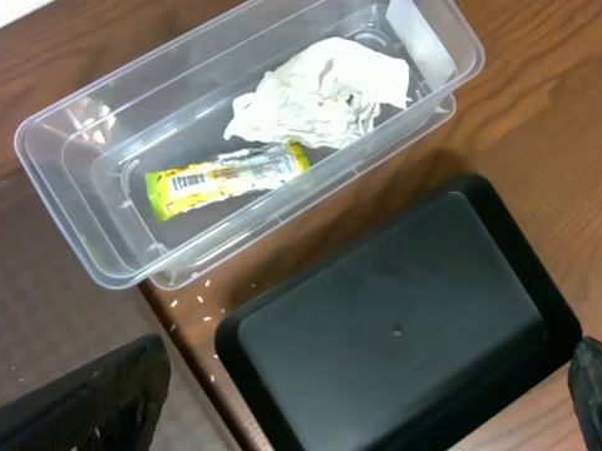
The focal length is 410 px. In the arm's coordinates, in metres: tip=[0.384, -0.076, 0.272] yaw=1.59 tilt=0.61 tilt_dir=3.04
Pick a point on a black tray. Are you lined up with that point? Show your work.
Black tray: pixel (390, 346)
Going straight down, the gripper lands at: (340, 315)
Gap right in the image ≈ 0.046 m
Gap up in the image ≈ -0.028 m
Image right, in the arm's axes = (cos(yaw), sin(yaw)) = (cos(1.59), sin(1.59)) = (-0.019, 1.000)
Image up, in the arm's axes = (-sin(yaw), cos(yaw)) = (-1.000, -0.019)
Move = gap right × image right + gap up × image up = 0.046 × (-0.019, 1.000) + (-0.028) × (-1.000, -0.019) = (0.027, 0.047) m
Target = tip + move = (0.384, -0.076) + (0.027, 0.047) = (0.411, -0.029) m
Distance to move = √(0.027² + 0.047²) = 0.054 m
Lined up (within 0.02 m)? 0.054 ≥ 0.02, so no
